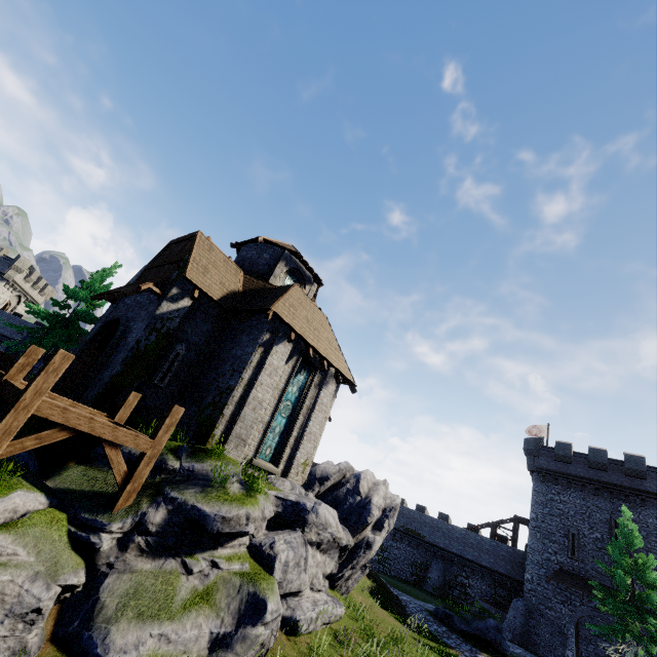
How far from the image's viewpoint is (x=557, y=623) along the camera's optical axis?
26.3m

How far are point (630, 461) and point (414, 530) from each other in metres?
22.4

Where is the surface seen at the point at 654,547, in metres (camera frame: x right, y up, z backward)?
(25.64, -17.24, -25.84)

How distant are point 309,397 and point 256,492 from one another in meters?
5.93

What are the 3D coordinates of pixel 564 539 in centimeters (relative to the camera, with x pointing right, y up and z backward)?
(2069, -1852, -2884)

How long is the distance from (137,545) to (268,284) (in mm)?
12862

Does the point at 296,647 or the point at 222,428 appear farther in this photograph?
the point at 222,428

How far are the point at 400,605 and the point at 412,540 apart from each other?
64.8 ft

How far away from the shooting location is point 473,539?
114 ft

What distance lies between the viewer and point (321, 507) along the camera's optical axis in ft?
40.1

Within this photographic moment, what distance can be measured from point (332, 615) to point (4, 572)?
32.7 feet

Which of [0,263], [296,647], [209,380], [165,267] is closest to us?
[296,647]

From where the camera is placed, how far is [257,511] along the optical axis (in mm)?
9414

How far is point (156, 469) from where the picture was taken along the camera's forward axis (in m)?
9.30

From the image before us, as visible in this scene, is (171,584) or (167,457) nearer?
(171,584)

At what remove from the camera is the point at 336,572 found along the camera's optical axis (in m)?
13.7

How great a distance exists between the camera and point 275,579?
9352 millimetres

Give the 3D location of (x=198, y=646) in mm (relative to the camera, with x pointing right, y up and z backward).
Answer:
(-2937, -7186, -7430)

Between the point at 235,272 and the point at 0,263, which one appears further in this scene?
the point at 0,263

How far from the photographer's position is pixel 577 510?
96.5 feet

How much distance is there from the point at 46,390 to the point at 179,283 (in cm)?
744

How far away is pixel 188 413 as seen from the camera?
13.3 m

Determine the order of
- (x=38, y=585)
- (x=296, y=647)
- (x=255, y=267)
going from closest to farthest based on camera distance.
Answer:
1. (x=38, y=585)
2. (x=296, y=647)
3. (x=255, y=267)
